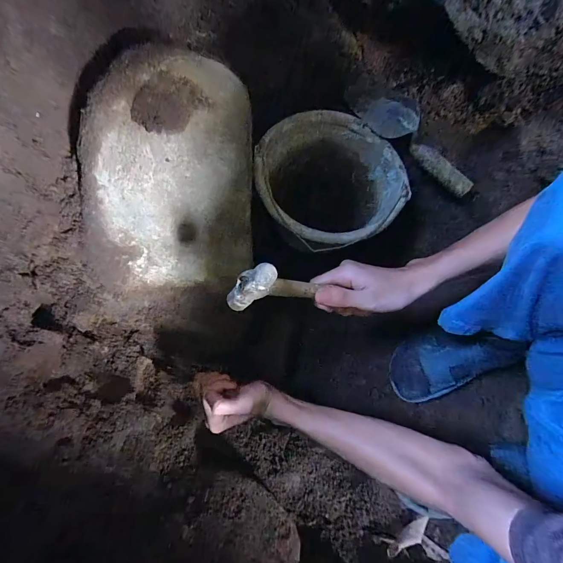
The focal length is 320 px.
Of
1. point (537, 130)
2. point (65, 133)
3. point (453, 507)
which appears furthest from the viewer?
point (537, 130)

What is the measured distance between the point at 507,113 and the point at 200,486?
711 mm

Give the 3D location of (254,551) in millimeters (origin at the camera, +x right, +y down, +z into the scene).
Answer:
(-33, 334, 391)

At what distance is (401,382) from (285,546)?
29.8 centimetres

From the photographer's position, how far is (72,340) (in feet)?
1.339

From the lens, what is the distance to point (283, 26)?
506 millimetres

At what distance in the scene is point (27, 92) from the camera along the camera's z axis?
37.2 cm

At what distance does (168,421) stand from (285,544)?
221 mm

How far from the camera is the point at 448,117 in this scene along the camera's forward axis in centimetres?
54.5

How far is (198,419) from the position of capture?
0.477 metres

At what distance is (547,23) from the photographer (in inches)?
14.24

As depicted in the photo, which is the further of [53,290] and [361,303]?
[53,290]

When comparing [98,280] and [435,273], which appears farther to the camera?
[98,280]

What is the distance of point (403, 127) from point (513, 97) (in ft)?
0.514

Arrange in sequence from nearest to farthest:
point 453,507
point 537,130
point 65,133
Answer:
1. point 453,507
2. point 65,133
3. point 537,130

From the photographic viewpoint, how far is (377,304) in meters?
0.351

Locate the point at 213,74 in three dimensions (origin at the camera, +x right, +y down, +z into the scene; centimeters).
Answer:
(-8.3, -25.0, 38.1)

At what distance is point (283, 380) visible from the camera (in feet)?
1.909

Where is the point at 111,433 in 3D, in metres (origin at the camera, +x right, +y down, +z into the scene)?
(-0.208, 0.187, 0.388)

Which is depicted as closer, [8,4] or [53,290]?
[8,4]

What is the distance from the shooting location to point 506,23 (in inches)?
14.95

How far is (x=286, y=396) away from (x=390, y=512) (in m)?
0.284

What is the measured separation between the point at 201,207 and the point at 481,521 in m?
0.448
